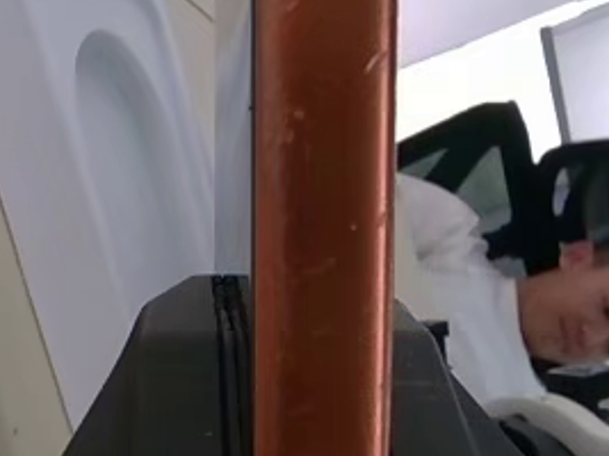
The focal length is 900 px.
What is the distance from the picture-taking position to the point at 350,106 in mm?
60

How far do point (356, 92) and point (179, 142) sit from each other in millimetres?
253

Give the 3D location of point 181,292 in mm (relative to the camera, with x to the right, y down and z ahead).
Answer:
(-12, 6, 90)

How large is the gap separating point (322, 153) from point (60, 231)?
0.162 meters

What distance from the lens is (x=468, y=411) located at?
0.075m

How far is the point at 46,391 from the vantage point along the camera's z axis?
188 millimetres

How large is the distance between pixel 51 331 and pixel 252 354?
0.477 feet

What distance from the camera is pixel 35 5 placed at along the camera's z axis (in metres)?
0.228

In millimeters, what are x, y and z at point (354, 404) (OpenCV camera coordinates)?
(3, 12, 60)

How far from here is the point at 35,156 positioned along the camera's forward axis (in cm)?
21.1

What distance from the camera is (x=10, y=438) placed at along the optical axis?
0.171 meters

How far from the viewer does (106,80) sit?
269mm

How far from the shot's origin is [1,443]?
0.549 feet

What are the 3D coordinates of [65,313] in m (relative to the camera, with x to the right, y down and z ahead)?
(-0.055, 0.020, 0.203)

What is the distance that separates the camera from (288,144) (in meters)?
0.060
